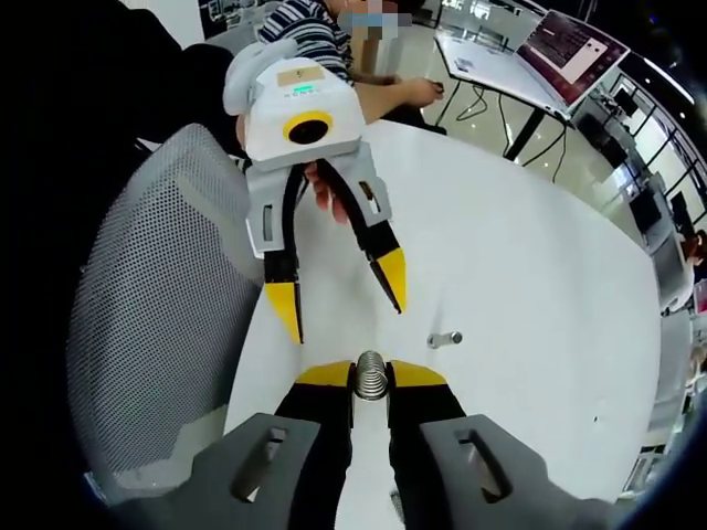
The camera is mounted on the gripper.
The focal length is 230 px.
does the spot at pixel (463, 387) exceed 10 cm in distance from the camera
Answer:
yep
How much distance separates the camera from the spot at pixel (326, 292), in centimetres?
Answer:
about 25.2 cm
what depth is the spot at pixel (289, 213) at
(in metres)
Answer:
about 0.161 m
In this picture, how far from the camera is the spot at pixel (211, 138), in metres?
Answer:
about 0.162 m
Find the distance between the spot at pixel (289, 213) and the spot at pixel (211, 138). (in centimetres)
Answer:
about 11.9 cm
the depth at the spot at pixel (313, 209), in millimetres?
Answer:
about 295 mm
